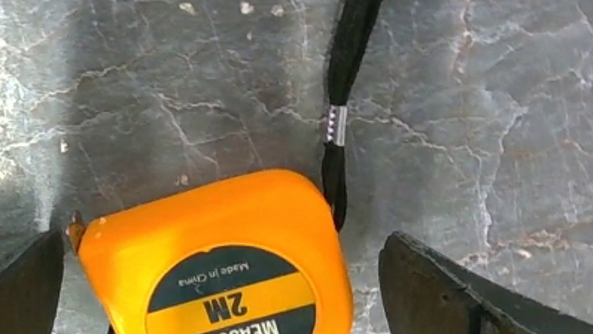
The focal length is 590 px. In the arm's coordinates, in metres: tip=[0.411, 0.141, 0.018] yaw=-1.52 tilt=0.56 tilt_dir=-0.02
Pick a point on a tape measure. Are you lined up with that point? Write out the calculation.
Tape measure: at (221, 285)
Where the gripper would land: (218, 245)
Offset right in the picture ≈ 0.000 m
Offset up in the picture ≈ -0.003 m
Picture right, in the arm's axes = (cos(yaw), sin(yaw)) = (cos(-1.52), sin(-1.52)) = (0.051, -0.999)
Picture up, in the arm's axes = (-sin(yaw), cos(yaw)) = (0.999, 0.051)
Move = offset right × picture right + offset up × picture up = 0.000 × (0.051, -0.999) + (-0.003) × (0.999, 0.051) = (-0.003, 0.000) m
Goal = tip + move = (0.411, 0.141) + (-0.003, 0.000) = (0.408, 0.141) m
Length of the move = √((-0.003)² + 0.000²) = 0.003 m
Lined up (within 0.02 m)? 0.003 < 0.02, so yes
